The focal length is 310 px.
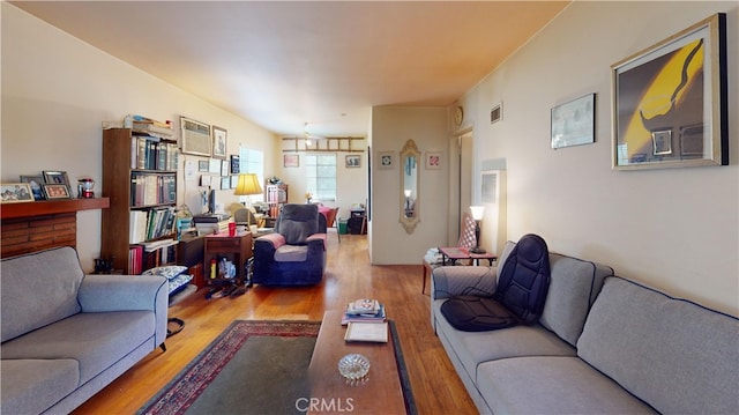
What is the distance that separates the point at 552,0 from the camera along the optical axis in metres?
2.08

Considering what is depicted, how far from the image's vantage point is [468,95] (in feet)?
13.8

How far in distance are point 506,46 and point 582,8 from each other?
767mm

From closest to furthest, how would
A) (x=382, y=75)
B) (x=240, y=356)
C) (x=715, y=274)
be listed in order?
(x=715, y=274)
(x=240, y=356)
(x=382, y=75)

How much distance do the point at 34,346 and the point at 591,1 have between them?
12.6 feet

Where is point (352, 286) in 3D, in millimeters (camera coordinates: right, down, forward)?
(-217, 1015, 3996)

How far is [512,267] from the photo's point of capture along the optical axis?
7.40 feet

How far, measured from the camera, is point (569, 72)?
2.21 metres

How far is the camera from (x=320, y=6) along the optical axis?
83.7 inches

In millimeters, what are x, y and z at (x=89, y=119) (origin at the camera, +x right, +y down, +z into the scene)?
(-2481, -778, 2738)

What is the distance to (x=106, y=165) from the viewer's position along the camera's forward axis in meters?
2.84

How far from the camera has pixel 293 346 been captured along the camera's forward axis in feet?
8.18

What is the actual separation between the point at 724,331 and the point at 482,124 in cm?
311

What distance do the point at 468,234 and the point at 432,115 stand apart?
7.06 ft

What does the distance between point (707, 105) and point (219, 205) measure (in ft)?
17.6

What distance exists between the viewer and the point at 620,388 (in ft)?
4.33

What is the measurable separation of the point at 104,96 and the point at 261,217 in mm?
3321

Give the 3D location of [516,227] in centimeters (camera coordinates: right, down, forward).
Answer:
(142, 19, 297)

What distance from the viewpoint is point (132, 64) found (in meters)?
3.14

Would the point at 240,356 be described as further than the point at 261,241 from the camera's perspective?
No

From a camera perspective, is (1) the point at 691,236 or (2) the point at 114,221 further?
(2) the point at 114,221

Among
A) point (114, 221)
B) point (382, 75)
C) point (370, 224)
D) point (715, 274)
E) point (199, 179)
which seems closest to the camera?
point (715, 274)

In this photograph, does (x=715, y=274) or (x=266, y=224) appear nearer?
(x=715, y=274)
